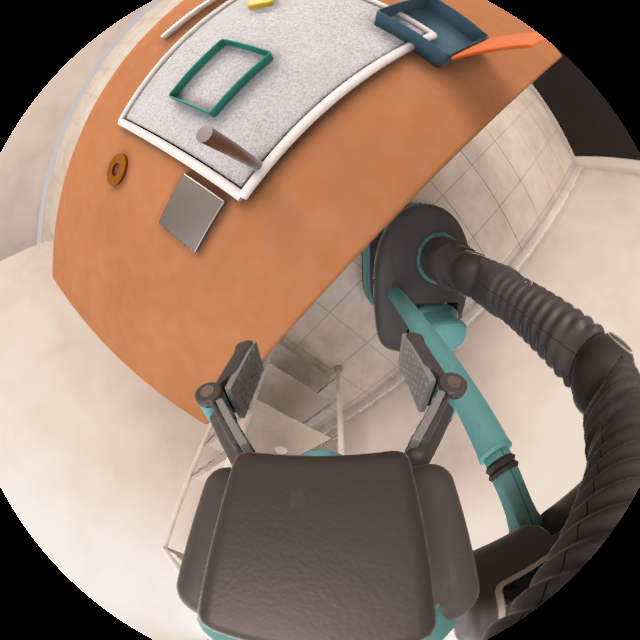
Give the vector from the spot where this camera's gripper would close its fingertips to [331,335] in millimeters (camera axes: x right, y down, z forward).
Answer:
(61, 69, 1135)

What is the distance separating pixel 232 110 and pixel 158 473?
1.633m

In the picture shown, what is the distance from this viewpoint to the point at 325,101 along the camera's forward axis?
0.620 feet

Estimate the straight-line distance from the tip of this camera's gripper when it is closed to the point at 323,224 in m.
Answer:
0.223

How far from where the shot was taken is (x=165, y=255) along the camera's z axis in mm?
313

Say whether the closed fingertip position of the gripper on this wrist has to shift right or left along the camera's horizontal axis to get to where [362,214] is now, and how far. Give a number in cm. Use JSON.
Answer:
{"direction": "right", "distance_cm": 5.5}

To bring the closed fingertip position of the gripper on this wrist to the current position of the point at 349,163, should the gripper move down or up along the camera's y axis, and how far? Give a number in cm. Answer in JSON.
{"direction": "up", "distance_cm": 24.1}

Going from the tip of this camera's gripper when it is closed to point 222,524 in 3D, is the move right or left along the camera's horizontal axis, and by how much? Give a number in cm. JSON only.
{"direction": "left", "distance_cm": 2.1}

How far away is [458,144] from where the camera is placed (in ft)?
0.695

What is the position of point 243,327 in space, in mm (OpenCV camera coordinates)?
(-137, 13, 373)

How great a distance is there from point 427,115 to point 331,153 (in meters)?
0.173

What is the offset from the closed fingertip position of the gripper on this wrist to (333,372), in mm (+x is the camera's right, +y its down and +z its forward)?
(82, 322, 1263)

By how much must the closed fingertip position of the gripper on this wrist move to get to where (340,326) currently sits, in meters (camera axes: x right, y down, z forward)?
(0.111, 0.015, 1.105)

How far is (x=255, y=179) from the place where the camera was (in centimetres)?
24.7

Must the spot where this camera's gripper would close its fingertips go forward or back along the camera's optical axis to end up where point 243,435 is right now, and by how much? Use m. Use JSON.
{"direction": "back", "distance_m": 0.063}

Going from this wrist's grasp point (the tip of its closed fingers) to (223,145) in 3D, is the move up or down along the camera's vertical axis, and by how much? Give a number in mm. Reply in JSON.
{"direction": "up", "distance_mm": 176}

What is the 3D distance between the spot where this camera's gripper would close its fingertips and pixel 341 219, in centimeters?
22.6

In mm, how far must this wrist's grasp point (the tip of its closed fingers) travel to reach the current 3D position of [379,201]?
248

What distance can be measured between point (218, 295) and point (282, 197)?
19.4 centimetres

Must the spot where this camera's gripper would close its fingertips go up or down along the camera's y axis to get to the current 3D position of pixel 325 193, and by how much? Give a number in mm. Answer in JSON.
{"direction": "up", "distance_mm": 200}
